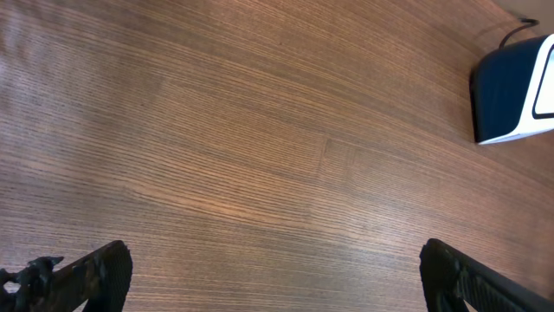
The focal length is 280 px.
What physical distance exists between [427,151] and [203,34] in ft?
0.934

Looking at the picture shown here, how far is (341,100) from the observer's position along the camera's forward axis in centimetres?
30.2

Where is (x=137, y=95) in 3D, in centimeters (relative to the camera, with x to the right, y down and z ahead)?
(-11.6, -5.0, 22.9)

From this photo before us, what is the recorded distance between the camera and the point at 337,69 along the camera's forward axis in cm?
30.3

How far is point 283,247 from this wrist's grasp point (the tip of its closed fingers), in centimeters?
17.8

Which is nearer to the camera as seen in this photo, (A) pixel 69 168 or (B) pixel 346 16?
(A) pixel 69 168

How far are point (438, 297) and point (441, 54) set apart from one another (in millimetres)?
372

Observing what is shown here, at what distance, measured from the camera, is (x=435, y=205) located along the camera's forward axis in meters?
0.341

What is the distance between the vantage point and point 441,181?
13.71 inches

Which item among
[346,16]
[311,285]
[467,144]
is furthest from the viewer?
[467,144]

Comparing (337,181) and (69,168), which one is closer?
(69,168)

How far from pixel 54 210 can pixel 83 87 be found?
9.4 cm

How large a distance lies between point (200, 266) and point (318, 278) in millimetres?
116

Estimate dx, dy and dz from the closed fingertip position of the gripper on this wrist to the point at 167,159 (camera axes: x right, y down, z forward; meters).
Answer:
(-0.092, -0.031, 0.139)

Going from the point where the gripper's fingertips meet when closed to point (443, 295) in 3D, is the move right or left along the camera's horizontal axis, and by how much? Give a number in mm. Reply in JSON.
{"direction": "right", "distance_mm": 48}

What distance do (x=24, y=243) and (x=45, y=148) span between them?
0.222ft

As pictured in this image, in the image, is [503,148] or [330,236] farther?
[503,148]

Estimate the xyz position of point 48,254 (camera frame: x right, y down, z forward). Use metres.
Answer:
(-0.166, 0.070, 0.200)

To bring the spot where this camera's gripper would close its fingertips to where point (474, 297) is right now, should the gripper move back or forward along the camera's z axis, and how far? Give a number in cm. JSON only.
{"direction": "back", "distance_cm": 2.8}

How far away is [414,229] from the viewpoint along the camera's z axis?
32.6 centimetres

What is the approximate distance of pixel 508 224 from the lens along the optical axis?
39.0cm

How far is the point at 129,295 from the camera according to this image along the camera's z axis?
0.216m

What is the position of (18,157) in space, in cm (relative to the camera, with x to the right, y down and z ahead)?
(-18.5, 0.0, 19.8)

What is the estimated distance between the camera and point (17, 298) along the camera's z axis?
6.1 centimetres

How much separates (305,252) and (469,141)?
27.4 cm

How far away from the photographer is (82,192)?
210 millimetres

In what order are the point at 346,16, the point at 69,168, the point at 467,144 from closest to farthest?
the point at 69,168, the point at 346,16, the point at 467,144
